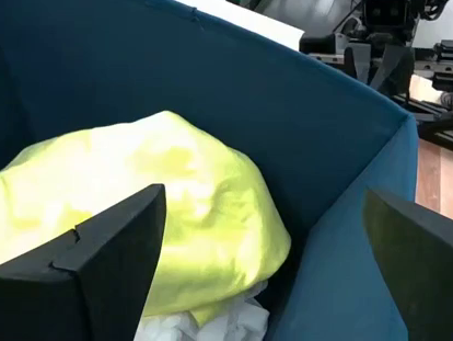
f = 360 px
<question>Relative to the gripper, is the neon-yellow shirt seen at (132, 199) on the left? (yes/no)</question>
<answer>yes</answer>
